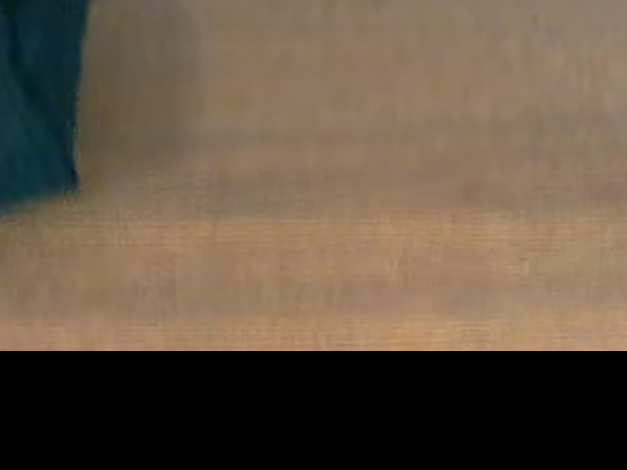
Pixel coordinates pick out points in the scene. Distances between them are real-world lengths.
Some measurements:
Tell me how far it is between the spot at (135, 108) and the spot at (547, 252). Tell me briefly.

They're about 20.5 centimeters apart.

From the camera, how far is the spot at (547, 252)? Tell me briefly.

That's 35.2 centimeters.

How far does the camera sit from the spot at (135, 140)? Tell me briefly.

Depth: 37.9 centimeters.

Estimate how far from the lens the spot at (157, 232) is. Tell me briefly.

About 35.5 centimeters.

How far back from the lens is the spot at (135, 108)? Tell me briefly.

I'd estimate 38.7 centimeters.

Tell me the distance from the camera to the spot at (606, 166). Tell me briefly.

Depth: 37.4 centimeters.

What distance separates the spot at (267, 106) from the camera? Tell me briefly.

Roughly 39.0 centimeters.

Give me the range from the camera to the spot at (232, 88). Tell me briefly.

Its depth is about 39.4 centimeters.

